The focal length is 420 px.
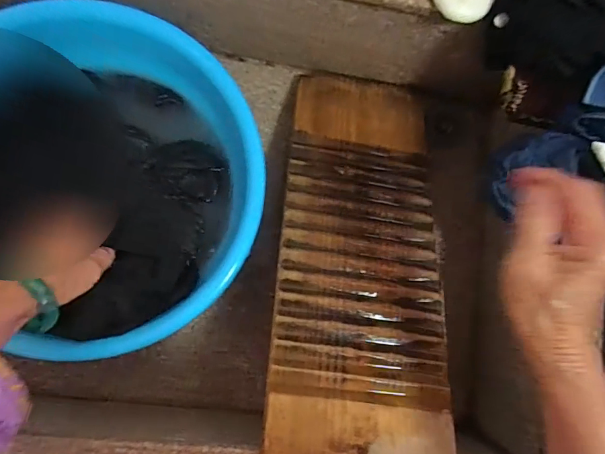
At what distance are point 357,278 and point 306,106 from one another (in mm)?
233

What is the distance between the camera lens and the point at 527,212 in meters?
0.27

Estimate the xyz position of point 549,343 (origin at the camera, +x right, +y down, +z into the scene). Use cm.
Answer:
(15.9, 7.5, 26.7)

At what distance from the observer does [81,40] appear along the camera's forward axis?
438 mm

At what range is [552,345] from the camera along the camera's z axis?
266 mm

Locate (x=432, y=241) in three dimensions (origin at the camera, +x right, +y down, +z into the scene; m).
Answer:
(0.145, 0.017, 0.467)

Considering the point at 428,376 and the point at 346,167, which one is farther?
the point at 346,167

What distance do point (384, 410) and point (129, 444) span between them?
0.22 meters

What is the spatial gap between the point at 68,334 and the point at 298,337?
0.22 m

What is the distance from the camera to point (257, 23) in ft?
1.60

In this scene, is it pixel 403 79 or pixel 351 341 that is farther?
pixel 403 79

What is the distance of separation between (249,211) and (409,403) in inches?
9.55

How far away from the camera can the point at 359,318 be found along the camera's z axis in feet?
1.35

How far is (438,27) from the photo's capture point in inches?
18.20

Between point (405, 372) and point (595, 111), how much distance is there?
0.29m

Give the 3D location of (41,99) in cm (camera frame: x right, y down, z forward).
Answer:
(-26.5, -12.8, 43.3)

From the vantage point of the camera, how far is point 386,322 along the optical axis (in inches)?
16.44

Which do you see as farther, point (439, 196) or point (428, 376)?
point (439, 196)

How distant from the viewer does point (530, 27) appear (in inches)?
15.86

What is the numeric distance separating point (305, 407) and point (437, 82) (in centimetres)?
42.5

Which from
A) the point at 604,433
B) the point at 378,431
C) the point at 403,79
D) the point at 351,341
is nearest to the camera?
the point at 604,433

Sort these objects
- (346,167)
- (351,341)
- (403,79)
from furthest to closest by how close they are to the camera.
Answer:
(403,79)
(346,167)
(351,341)

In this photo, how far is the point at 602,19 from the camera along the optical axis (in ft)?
1.16
